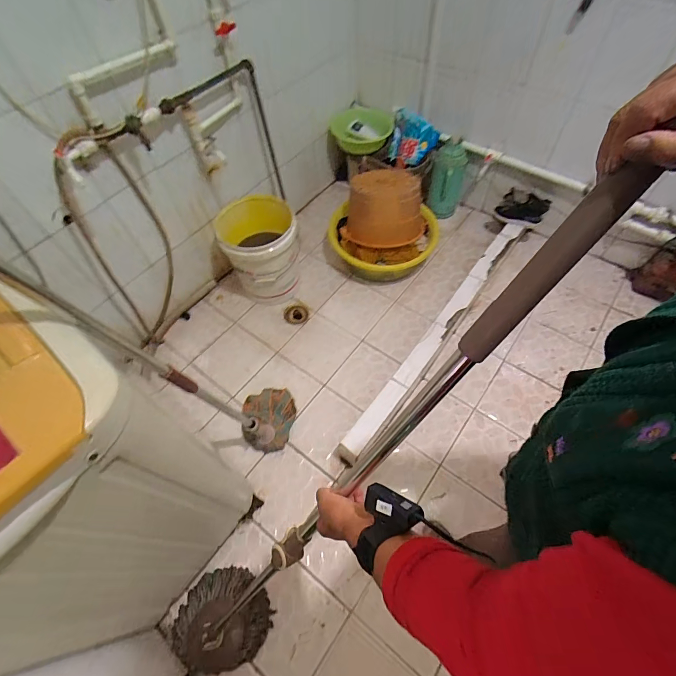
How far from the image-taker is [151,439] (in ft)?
1.978

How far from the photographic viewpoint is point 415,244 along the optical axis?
5.208 feet

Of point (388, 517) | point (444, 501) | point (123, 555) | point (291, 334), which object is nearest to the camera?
point (388, 517)

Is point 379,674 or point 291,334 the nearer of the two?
point 379,674

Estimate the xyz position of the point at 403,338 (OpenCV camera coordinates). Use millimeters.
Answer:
(263, 3, 1482)

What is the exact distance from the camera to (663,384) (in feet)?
0.717

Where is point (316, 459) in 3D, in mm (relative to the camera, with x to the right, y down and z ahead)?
(-73, 416, 1252)

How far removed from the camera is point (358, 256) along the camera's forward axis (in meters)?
1.503

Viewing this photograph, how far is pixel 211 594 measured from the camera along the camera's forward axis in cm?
103.6

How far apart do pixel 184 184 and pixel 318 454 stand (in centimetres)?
104.0

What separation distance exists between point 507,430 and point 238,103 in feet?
4.785

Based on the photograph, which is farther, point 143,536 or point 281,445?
point 281,445

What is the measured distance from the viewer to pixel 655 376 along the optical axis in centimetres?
22.8

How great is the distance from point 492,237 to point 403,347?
815 mm

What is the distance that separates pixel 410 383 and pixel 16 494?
3.520ft

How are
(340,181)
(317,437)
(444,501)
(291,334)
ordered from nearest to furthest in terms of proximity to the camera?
(444,501) < (317,437) < (291,334) < (340,181)

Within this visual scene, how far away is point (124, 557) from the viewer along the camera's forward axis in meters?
0.650

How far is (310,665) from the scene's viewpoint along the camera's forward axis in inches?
38.12

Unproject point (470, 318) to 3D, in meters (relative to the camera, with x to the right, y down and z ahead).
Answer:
(0.536, -0.079, 1.488)

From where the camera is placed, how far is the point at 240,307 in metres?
1.578

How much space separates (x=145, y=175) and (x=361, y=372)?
98.7 cm

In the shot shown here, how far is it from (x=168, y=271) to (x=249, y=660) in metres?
1.279

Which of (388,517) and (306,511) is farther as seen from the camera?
(306,511)
